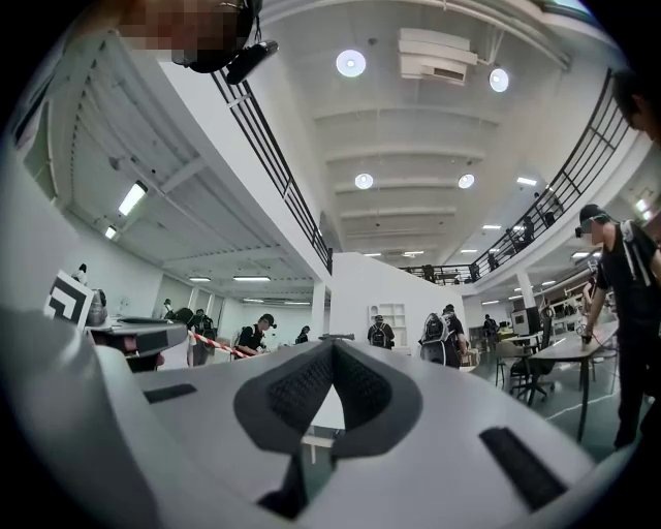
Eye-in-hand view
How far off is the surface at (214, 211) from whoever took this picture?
It's roughly 81.2 inches from the lens.

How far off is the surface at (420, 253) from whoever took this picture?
It's roughly 375.1 inches from the lens.

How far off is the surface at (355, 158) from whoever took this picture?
It's roughly 192.1 inches from the lens.

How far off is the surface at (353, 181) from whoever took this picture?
It's roughly 228.3 inches from the lens.

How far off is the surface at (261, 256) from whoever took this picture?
It's roughly 118.6 inches from the lens.

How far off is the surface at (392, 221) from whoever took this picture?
It's roughly 293.7 inches from the lens.

